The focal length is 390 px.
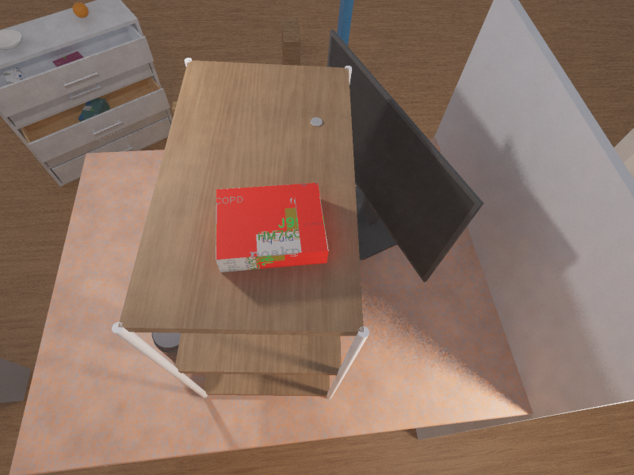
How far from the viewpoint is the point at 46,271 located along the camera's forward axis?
6.541ft

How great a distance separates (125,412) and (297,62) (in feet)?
6.77

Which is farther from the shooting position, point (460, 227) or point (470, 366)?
point (470, 366)

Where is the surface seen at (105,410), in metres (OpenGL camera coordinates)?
(-0.456, -0.372, -0.840)

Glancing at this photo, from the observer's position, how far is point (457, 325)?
3.206 feet

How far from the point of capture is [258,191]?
1.639ft

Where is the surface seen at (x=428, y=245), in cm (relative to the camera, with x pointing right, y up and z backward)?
(23.9, -1.6, -83.9)

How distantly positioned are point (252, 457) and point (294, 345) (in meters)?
1.23

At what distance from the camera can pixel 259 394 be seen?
861mm

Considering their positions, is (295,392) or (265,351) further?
(295,392)

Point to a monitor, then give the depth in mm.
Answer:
[399, 176], 836 mm

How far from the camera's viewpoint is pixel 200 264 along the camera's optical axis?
480 mm

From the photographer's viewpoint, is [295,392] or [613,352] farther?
[295,392]

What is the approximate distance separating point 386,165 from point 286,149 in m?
0.35

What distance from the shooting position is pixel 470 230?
1.11m

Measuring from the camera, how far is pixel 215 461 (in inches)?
63.65

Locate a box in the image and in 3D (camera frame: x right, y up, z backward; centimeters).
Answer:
(269,227), at (-5.7, 1.2, -47.3)

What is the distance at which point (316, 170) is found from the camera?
564 millimetres

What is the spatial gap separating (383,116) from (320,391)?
1.992 ft
